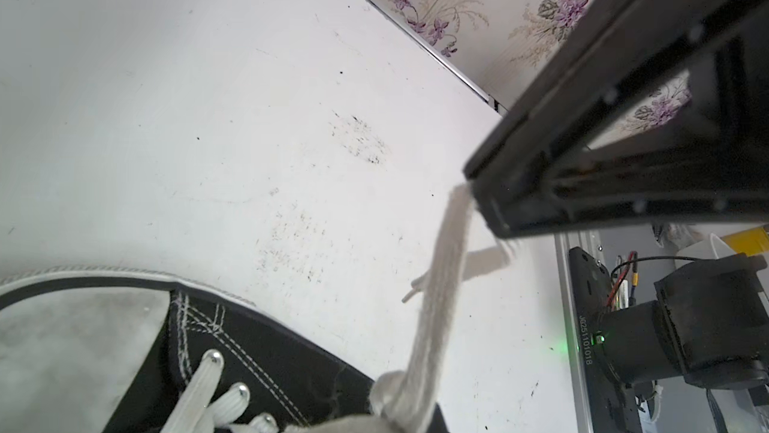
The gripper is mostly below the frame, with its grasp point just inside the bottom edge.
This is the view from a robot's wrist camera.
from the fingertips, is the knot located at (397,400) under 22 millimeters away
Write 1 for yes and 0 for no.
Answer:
1
